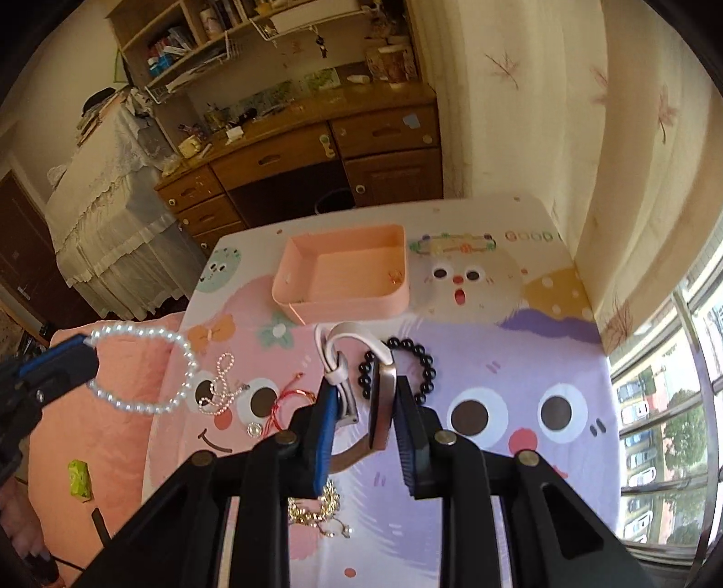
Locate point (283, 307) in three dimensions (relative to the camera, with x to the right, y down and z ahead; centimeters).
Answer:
(-9.9, 1.7, 34.3)

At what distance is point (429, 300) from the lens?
13.75 inches

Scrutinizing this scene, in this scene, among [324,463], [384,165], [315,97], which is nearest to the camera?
[324,463]

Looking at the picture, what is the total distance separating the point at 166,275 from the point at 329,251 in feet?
4.309

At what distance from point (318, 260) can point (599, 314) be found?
1.364 ft

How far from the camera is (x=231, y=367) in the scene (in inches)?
14.29

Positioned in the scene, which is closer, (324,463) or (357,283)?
(324,463)

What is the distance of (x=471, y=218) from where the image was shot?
1.376ft

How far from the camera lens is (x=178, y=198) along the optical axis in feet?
3.247

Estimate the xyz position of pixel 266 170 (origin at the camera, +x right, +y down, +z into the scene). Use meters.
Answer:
(-0.349, -0.456, 0.918)

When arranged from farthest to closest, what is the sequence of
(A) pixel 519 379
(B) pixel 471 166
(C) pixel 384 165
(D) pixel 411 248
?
(C) pixel 384 165 > (B) pixel 471 166 > (D) pixel 411 248 > (A) pixel 519 379

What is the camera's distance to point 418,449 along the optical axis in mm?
72

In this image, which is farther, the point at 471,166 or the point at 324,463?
the point at 471,166

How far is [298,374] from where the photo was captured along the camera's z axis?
33.0cm

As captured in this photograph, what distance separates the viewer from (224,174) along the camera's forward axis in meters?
0.918

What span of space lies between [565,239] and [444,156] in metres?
0.549

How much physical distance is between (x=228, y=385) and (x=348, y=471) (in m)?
0.206

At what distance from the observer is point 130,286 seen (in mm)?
1275

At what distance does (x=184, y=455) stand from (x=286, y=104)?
4.248ft

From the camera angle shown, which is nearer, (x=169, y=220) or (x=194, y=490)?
(x=194, y=490)

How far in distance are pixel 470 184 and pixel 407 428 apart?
519 mm

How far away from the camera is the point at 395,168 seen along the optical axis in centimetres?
89.5

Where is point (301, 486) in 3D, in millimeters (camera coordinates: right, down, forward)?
(-17, 52, 62)
